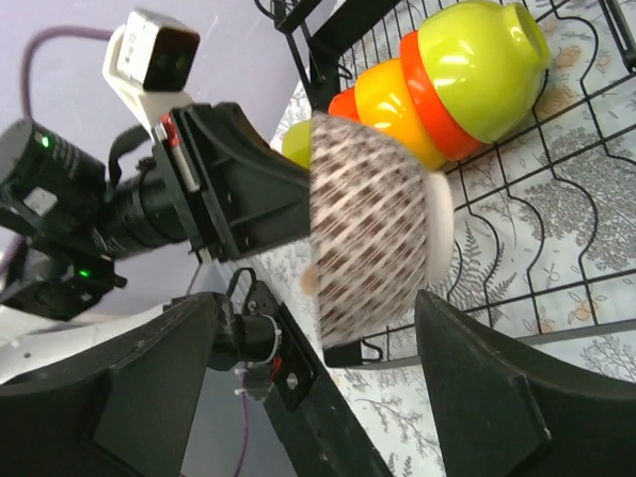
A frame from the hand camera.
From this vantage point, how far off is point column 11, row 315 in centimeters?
33.3 centimeters.
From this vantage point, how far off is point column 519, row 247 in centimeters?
34.0 centimeters.
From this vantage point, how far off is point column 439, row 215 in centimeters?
17.7 centimeters.
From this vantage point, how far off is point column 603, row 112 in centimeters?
31.1 centimeters.
